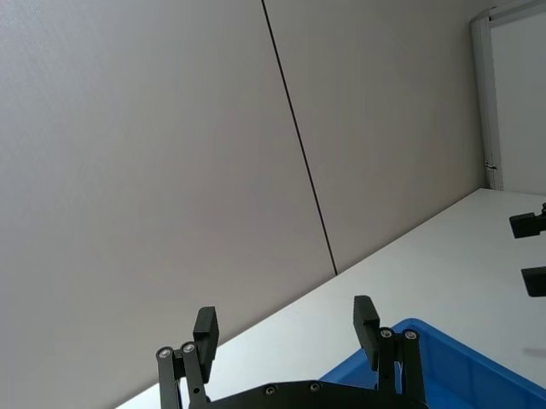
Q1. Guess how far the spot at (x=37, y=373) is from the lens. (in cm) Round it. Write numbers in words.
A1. forty centimetres

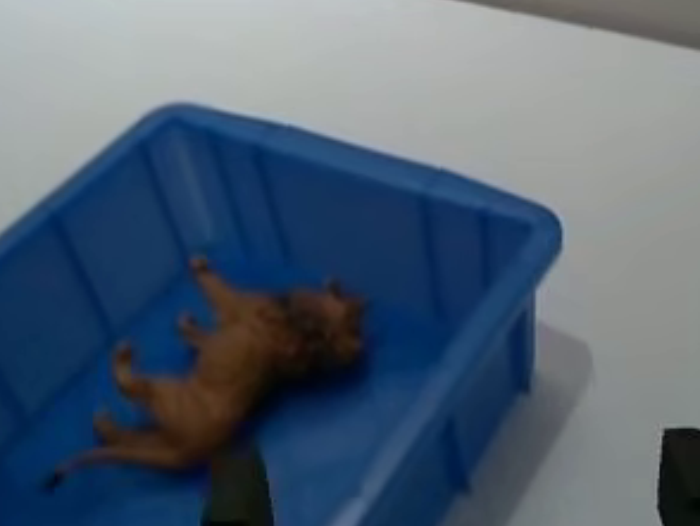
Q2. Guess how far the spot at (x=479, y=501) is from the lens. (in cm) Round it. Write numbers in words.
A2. thirty-one centimetres

